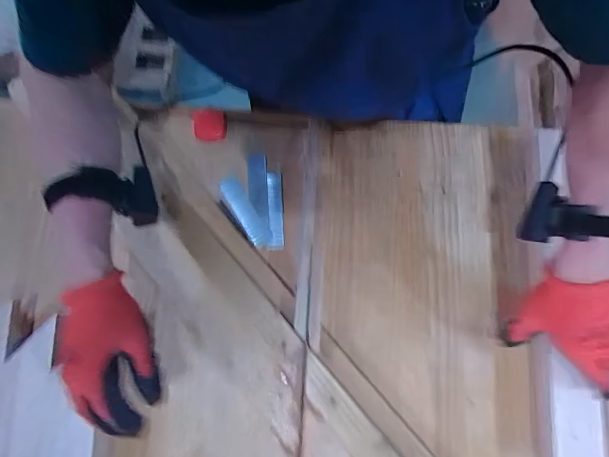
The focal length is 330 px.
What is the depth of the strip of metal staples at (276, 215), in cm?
50.3
